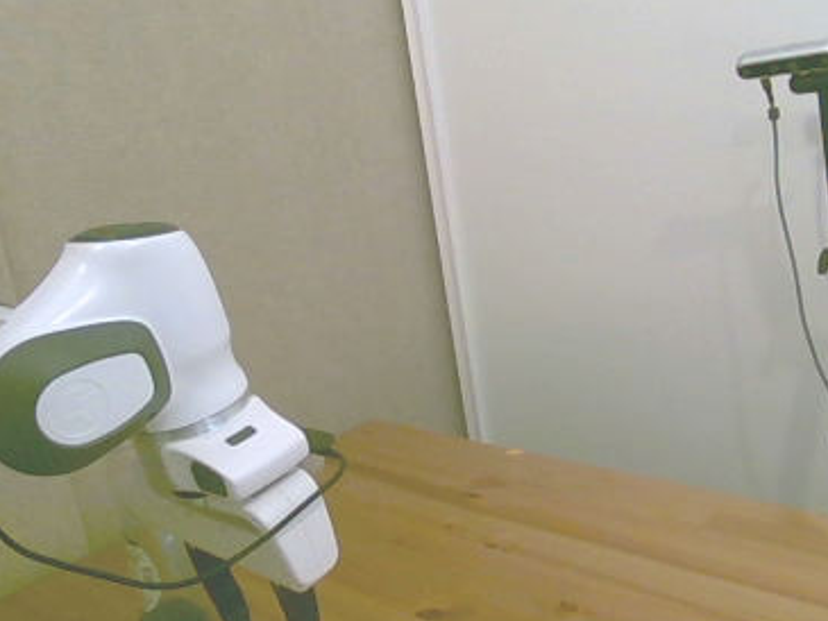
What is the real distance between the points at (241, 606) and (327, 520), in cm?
17.8
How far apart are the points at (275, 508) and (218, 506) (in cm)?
7.5
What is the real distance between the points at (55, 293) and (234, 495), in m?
0.167
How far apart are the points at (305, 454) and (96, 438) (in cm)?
13.6
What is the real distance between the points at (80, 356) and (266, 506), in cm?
15.2
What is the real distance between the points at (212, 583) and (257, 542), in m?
0.128
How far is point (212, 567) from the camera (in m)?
0.705
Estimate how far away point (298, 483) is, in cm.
60.3
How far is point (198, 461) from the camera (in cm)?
58.8
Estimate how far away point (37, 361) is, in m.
0.504
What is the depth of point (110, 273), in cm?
55.1
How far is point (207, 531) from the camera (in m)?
0.660
